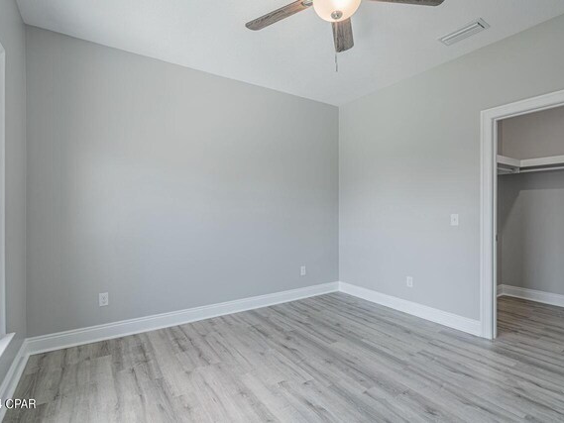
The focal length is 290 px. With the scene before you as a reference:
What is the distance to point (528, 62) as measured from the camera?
2.49 meters

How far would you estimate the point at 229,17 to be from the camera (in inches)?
92.3

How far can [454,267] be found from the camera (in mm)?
3020

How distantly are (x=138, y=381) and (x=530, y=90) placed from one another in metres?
3.90

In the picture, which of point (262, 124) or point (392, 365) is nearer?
point (392, 365)

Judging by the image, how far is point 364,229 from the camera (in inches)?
158

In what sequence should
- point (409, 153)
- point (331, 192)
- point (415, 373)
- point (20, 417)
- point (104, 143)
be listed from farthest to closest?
1. point (331, 192)
2. point (409, 153)
3. point (104, 143)
4. point (415, 373)
5. point (20, 417)

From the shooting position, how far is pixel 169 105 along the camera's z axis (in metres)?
3.06

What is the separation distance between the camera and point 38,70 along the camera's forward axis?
2473mm

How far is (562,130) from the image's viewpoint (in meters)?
3.55

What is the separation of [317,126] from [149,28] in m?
2.40

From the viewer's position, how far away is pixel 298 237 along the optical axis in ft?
13.1

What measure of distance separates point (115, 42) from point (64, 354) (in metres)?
2.81

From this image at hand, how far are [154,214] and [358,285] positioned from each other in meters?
2.81

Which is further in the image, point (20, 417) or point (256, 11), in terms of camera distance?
point (256, 11)

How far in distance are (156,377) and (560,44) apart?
406cm

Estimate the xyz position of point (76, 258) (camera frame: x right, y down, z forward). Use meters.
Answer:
(-1.85, 0.42, 2.61)

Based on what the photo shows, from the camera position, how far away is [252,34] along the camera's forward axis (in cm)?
256

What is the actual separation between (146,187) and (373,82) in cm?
290

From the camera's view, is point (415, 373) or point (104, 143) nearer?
point (415, 373)

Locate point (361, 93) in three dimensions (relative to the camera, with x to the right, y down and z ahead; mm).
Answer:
(1069, -1589, 3900)

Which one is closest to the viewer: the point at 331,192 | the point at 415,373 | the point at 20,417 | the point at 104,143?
the point at 20,417

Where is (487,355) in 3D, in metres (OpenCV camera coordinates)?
(1.72, 1.20, 2.42)
